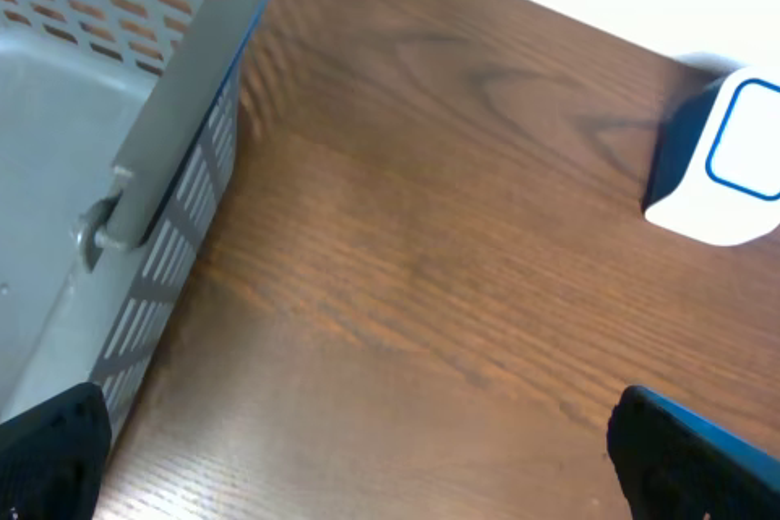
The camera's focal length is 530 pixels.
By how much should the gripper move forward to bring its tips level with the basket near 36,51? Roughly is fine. 36 cm
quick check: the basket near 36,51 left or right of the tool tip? left
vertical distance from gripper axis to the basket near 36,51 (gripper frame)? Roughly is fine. 2 cm up
